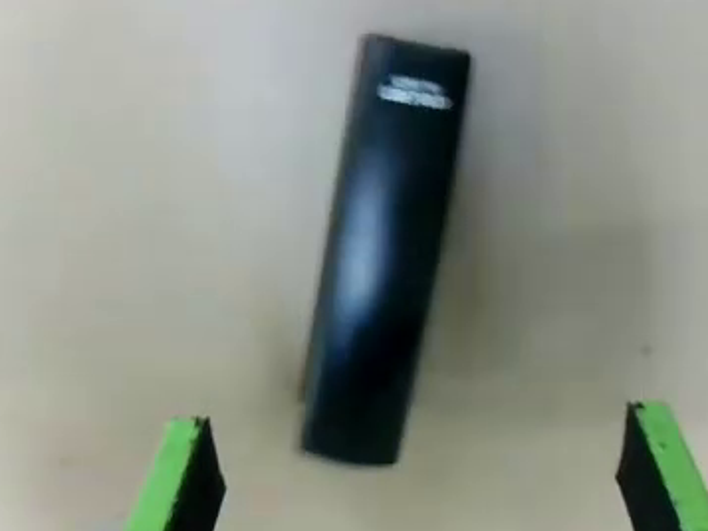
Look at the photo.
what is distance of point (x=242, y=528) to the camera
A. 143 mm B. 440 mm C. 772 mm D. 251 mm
D
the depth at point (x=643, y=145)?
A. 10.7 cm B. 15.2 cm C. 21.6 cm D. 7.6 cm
C
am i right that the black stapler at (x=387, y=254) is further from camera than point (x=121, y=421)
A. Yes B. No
B
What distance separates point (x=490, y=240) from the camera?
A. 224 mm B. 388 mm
A
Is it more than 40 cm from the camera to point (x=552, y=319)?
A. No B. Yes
A
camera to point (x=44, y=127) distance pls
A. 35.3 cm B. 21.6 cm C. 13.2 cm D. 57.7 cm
B
